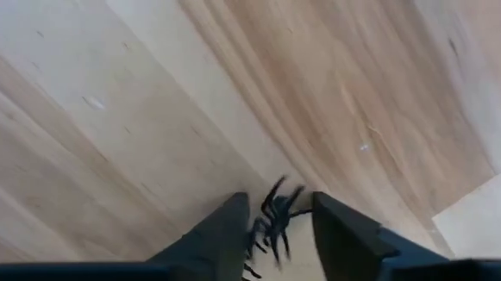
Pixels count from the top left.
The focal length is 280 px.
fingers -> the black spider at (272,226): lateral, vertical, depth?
0.4 cm left, 0.9 cm down and 0.3 cm back to get there.

